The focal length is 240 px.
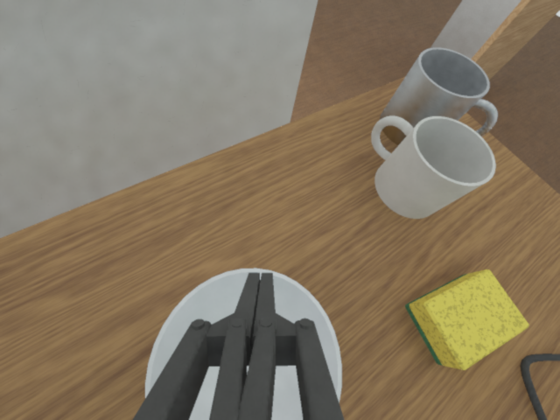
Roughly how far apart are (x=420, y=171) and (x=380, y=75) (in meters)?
1.957

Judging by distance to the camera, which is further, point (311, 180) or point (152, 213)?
point (311, 180)

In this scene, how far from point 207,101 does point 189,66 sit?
4.10 inches

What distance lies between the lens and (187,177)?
0.274 m

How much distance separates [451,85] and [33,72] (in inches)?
24.22

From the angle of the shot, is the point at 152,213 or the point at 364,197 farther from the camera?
the point at 364,197

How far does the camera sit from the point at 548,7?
54.14 inches

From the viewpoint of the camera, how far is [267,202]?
0.274 meters

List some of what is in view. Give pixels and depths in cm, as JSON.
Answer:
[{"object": "mug", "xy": [443, 151], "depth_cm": 28.9}, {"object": "sponge", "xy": [465, 319], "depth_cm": 21.6}]

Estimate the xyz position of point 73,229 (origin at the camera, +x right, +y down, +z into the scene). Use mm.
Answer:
(-199, 19, 234)

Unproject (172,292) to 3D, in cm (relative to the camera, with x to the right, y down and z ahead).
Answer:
(-9.8, 7.6, 22.2)

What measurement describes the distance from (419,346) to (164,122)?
0.640m

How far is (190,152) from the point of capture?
2.351 feet

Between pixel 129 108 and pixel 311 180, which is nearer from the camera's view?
pixel 311 180

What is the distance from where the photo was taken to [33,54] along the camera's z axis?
1.181ft

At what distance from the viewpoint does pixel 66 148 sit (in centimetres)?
50.2

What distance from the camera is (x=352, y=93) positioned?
1.690 metres

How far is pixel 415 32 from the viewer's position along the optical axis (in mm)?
2150
